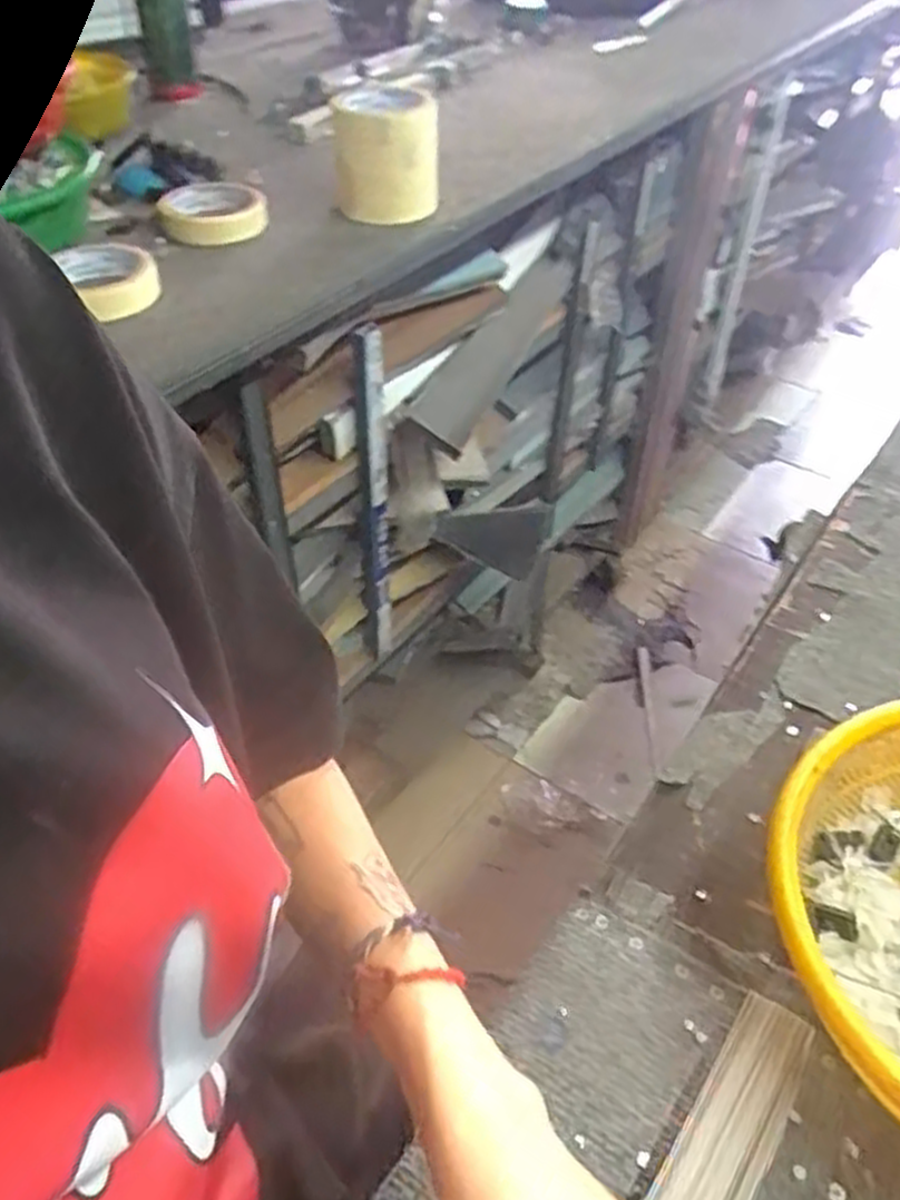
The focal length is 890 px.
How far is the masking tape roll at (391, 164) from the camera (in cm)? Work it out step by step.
Edge pixels: (384, 85), (384, 226)
Actual size ~ 12.6 cm
Size in pixels = 226 - 85 = 141 px
Depth = focal length * actual size / size in pixels = 890 * 12.6 / 141 = 79.5 cm
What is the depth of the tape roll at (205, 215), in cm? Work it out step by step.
Edge pixels: (157, 217), (268, 209)
Actual size ~ 10.1 cm
Size in pixels = sqrt((268 - 157)**2 + (217 - 209)**2) = 111 px
Depth = focal length * actual size / size in pixels = 890 * 10.1 / 111 = 81.0 cm
